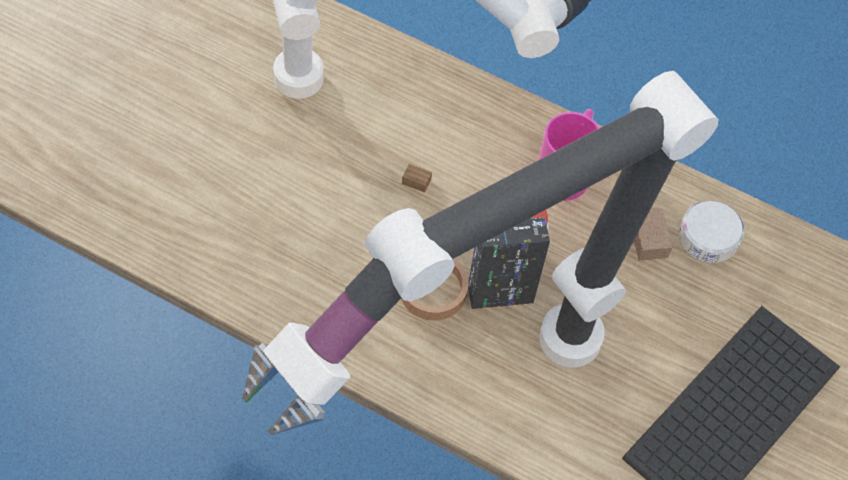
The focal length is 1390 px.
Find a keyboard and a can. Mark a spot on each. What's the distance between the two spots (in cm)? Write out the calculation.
Keyboard: pixel (734, 405), depth ≈ 180.1 cm
Can: pixel (711, 231), depth ≈ 190.9 cm
Difference across the image ≈ 22.6 cm
Depth difference = 190.9 − 180.1 = 10.8 cm
Total distance = √(difference across the image² + depth difference²) = √(22.6² + 10.8²) = 25.0 cm
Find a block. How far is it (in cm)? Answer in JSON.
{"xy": [416, 178], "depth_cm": 194.4}
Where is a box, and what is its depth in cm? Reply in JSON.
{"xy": [653, 237], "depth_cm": 190.5}
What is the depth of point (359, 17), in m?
2.105
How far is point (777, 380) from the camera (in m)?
1.822
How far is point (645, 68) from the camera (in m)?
3.278
